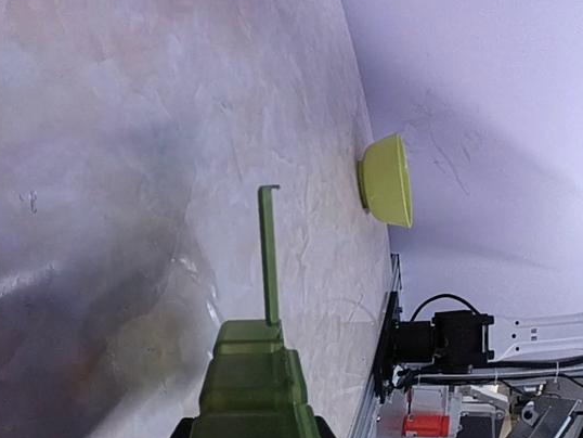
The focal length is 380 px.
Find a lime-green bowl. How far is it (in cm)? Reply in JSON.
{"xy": [383, 169], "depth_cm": 38.9}
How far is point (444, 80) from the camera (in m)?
0.53
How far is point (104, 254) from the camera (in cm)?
10.7
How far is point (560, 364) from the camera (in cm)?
59.3
